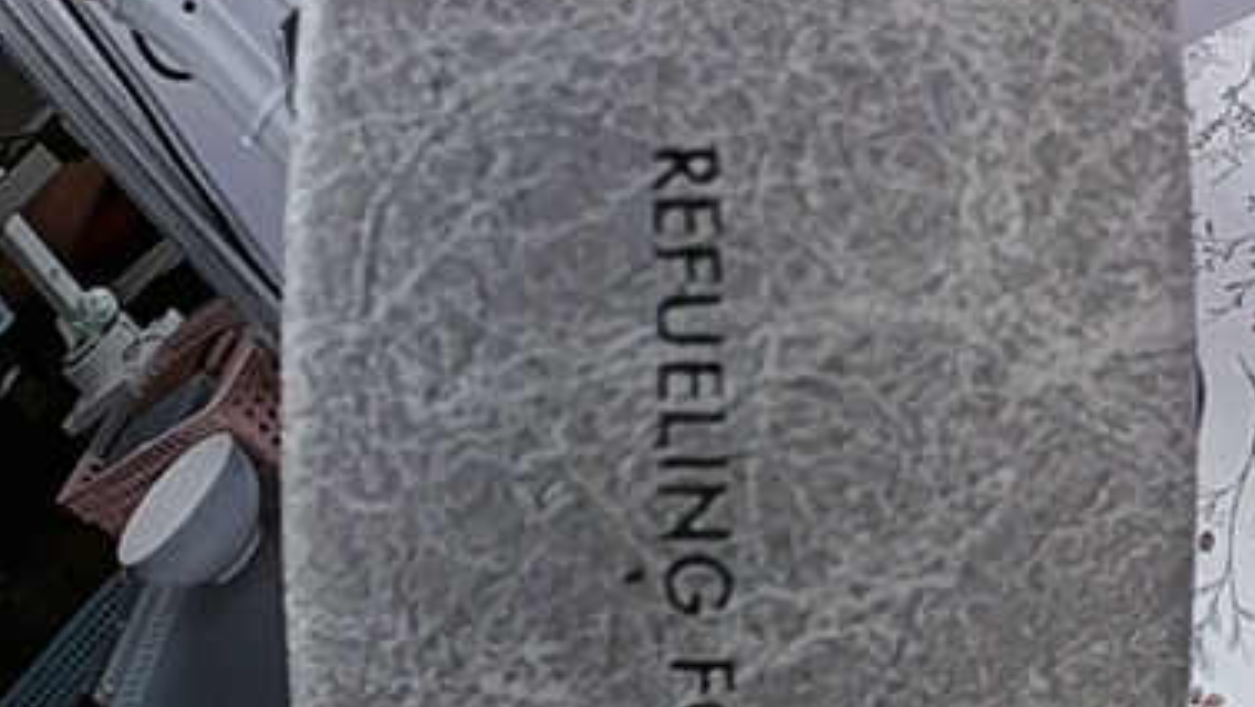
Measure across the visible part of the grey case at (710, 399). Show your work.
Actual span ≈ 6.2 cm
Edge pixels: (290, 399), (1193, 399)
Apparent span = 1193 - 290 = 903 px
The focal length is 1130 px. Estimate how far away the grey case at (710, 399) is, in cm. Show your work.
Depth = focal length · actual span / apparent span = 1130 · 6.2 / 903 = 7.8 cm
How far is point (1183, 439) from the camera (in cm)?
7.2
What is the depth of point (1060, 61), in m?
0.073
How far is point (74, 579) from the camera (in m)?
2.949
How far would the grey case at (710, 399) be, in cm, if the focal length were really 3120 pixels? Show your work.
Depth = focal length · actual span / apparent span = 3120 · 6.2 / 903 = 21.4 cm
